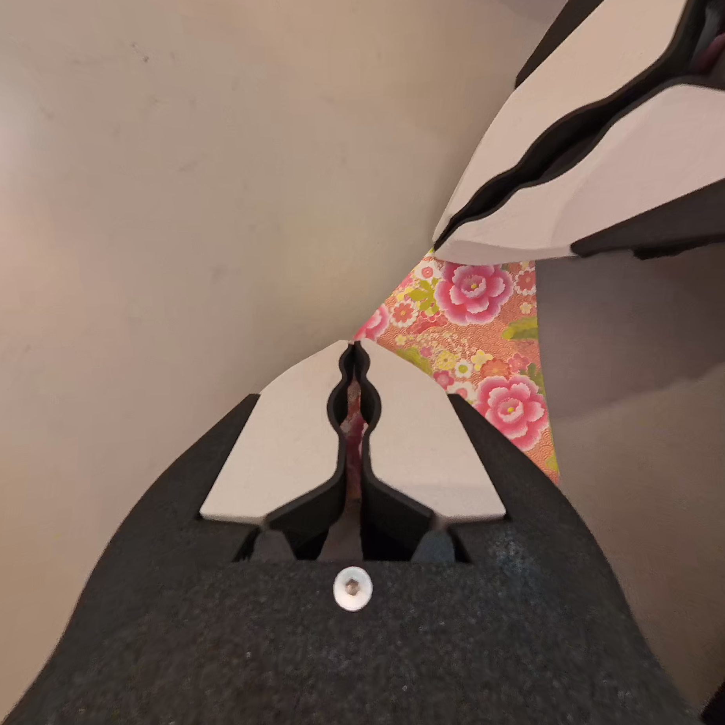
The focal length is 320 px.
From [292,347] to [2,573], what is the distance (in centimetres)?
16.7

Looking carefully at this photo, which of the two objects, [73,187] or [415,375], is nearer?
[415,375]

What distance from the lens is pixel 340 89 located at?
0.523 feet

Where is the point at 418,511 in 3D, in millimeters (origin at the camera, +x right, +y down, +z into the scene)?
(11, 30, 64)

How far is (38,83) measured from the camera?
0.538 ft

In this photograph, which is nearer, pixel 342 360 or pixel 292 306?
pixel 342 360

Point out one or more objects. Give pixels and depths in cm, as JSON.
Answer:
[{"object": "paper", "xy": [471, 346], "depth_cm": 14.5}, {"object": "beige table", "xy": [165, 236], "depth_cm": 15.4}]

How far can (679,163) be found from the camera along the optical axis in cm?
8.1

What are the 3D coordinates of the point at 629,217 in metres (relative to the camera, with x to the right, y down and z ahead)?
(0.073, -0.039, 0.089)

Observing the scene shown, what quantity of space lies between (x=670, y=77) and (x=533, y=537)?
0.402 ft

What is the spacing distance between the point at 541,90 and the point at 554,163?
22 millimetres

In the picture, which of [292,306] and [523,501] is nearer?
[523,501]

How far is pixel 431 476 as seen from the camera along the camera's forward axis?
0.071 metres

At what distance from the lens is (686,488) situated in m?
0.136

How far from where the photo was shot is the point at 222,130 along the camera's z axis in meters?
0.159

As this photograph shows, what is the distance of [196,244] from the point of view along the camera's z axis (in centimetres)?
15.3

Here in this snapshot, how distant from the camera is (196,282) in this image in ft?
0.497

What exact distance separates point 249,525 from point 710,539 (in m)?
0.187
